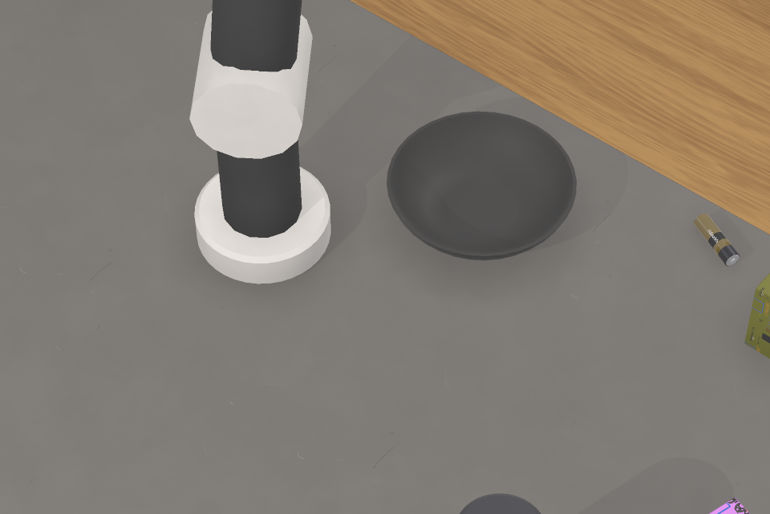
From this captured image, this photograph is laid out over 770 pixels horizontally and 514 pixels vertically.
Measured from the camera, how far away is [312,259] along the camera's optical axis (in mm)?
1827

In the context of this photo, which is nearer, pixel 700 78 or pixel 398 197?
pixel 398 197

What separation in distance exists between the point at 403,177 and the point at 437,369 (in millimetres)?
185

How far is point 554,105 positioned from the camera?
292.7cm

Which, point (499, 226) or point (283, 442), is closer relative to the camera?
point (283, 442)

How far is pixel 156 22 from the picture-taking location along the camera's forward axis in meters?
2.02

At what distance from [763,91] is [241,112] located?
1.41 m

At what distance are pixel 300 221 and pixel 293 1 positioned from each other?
0.854 ft

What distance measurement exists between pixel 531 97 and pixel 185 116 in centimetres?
106.4

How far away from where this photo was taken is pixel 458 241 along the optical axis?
72.76 inches

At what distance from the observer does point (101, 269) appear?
1.84 meters

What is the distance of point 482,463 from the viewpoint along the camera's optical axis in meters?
1.72

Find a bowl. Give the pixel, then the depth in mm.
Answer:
(481, 185), 1887 mm

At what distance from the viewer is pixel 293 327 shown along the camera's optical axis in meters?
1.80

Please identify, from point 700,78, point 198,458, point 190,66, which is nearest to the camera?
point 198,458

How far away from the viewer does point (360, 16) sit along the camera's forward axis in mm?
2019

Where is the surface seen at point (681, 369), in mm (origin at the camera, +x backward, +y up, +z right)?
(-1770, -90, 239)

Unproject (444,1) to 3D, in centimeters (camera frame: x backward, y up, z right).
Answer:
(-305.0, 35.4, 8.3)
